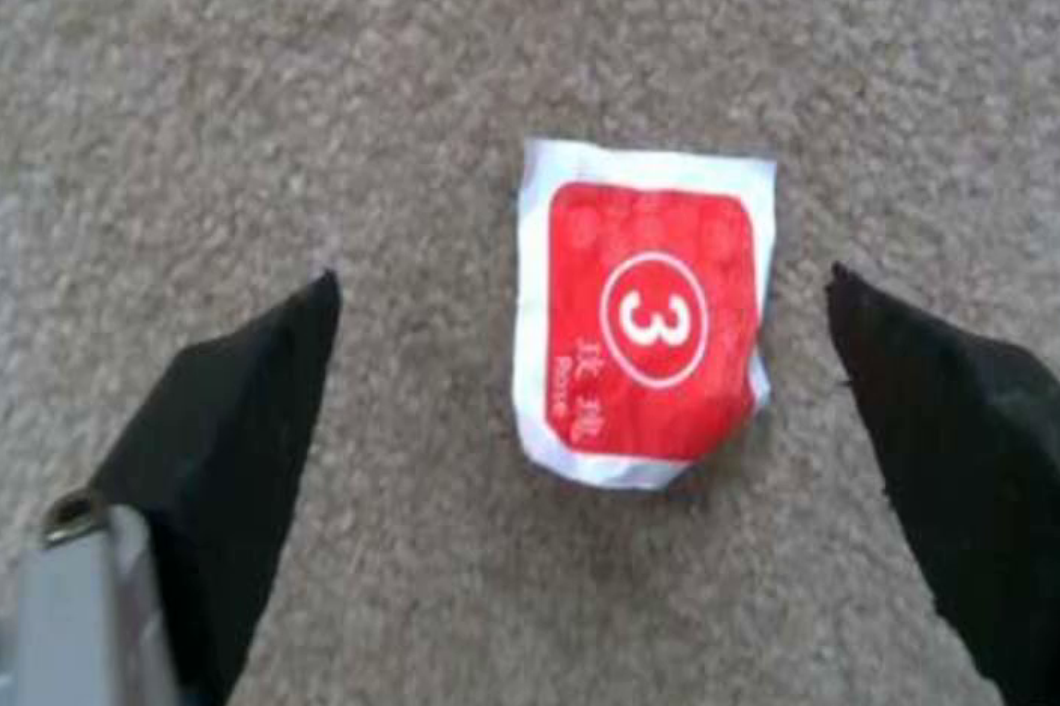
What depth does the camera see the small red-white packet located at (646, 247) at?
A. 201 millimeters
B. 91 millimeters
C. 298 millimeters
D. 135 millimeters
D.
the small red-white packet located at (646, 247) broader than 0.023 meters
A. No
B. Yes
B.
